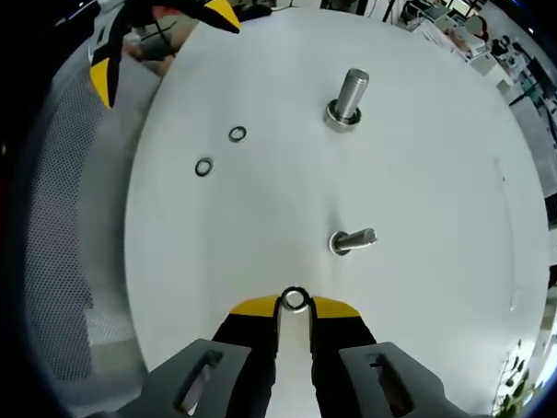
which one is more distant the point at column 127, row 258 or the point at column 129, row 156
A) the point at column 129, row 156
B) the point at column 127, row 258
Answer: A)
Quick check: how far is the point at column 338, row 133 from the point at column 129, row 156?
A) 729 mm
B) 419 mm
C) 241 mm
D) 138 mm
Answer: C)
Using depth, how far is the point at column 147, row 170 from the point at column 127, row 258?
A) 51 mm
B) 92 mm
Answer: B)
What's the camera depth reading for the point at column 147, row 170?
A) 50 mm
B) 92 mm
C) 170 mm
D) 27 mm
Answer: C)
